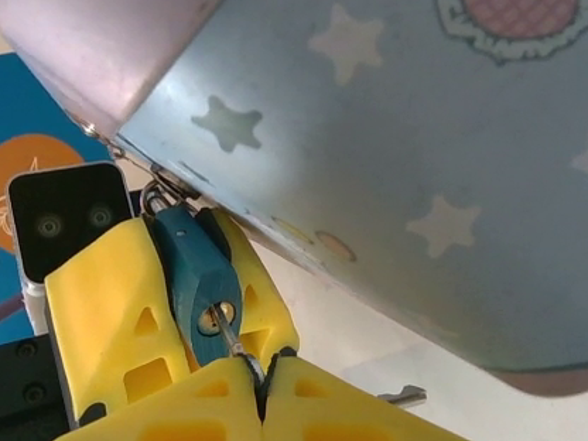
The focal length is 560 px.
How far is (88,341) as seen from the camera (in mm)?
111

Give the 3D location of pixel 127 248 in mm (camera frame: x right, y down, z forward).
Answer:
(-34, 6, 111)

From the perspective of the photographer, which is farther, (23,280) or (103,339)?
(23,280)

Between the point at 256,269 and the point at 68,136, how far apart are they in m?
0.662

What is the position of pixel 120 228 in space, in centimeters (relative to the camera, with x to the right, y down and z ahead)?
(-3.6, 0.2, 11.4)

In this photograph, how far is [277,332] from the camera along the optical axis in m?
0.128

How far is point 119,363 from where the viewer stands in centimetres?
11.0

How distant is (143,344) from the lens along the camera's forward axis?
0.362 feet

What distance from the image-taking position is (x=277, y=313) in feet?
0.411

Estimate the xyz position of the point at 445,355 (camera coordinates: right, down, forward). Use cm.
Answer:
(7.5, 6.7, 28.5)

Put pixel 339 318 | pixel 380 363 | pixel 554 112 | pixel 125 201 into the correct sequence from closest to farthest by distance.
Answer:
pixel 554 112 < pixel 125 201 < pixel 380 363 < pixel 339 318

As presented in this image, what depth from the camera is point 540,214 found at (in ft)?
0.190

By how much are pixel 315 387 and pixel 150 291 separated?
1.62 inches

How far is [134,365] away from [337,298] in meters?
0.315

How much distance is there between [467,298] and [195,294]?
2.24 inches

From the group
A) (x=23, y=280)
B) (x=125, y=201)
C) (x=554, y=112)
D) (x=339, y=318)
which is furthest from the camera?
(x=339, y=318)

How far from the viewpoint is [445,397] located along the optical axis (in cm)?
29.7

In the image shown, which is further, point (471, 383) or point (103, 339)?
point (471, 383)

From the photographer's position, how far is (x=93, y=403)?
110 millimetres

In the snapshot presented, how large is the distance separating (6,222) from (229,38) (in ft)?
2.405

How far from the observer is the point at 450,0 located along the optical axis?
0.052 metres

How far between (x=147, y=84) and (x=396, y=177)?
26 mm

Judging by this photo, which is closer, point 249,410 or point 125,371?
point 249,410
